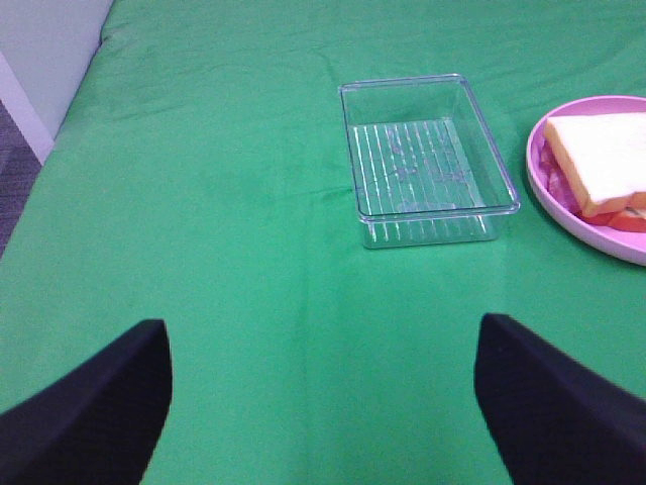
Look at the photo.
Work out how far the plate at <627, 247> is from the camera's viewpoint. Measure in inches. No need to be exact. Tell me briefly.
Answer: Roughly 16 in from the viewpoint.
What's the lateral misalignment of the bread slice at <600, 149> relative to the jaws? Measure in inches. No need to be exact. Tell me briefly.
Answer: Close to 10 in right.
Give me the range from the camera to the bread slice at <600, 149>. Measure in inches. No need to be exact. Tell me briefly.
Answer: I'd estimate 18 in.
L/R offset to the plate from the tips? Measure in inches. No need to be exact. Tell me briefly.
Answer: Probably 10 in right.
